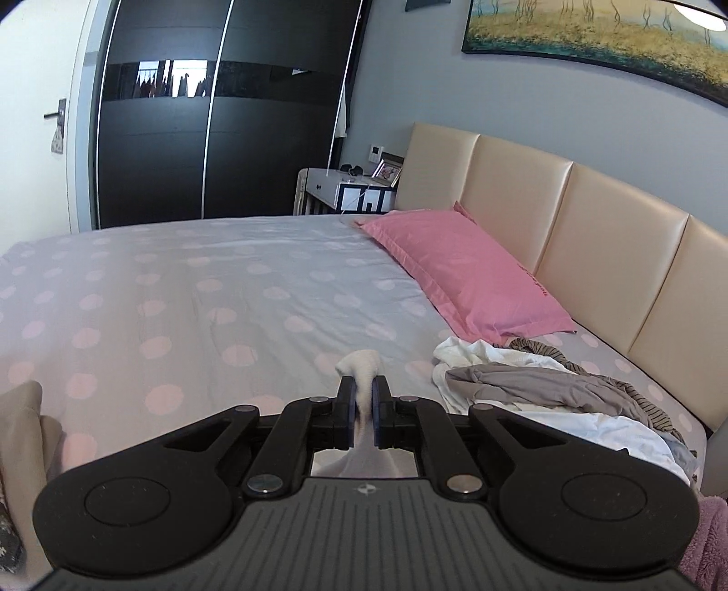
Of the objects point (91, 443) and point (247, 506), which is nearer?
point (247, 506)

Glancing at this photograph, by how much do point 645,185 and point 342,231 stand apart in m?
1.21

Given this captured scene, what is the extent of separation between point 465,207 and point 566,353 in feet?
2.67

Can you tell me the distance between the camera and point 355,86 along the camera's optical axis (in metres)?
2.09

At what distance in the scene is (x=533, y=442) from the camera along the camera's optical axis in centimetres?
7.7

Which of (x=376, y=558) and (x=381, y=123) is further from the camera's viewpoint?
(x=381, y=123)

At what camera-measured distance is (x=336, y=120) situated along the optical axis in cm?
219.3

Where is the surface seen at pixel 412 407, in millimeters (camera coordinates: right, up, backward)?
(15, -33, -105)

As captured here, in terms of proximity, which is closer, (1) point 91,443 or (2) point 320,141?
(1) point 91,443

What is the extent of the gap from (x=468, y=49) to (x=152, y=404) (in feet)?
6.02

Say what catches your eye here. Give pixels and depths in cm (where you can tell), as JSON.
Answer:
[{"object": "beige headboard", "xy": [569, 218], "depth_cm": 103.4}, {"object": "grey sheet", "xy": [205, 296], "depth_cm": 78.1}, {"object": "pink pillow", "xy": [460, 268], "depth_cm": 99.7}, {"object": "cream garment", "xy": [361, 364]}, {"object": "white bedside table", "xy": [337, 187], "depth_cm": 170.5}, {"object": "dark wardrobe", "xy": [205, 137], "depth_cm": 180.1}]

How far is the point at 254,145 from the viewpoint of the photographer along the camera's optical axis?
2.00 m

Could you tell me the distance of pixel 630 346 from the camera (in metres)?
0.89

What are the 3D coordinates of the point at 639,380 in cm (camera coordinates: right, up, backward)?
(87.1, -24.1, -80.5)

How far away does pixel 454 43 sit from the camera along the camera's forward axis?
1340mm

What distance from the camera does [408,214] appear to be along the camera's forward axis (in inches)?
49.93

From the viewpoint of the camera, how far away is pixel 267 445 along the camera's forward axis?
7.5 cm

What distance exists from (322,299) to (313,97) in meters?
1.84
